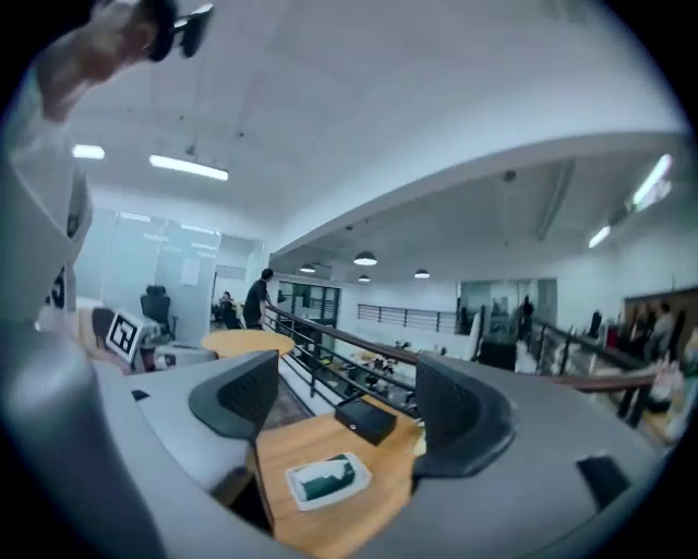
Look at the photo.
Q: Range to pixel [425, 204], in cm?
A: The camera is 343.9 centimetres from pixel [425, 204].
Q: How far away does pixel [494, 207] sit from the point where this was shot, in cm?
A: It's about 296.2 centimetres away.
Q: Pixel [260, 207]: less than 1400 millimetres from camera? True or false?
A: False
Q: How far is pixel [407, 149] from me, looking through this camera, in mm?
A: 1119 millimetres or so.
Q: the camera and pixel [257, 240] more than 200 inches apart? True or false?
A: False
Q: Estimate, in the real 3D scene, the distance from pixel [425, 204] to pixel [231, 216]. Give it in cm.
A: Looks like 425.2 centimetres.
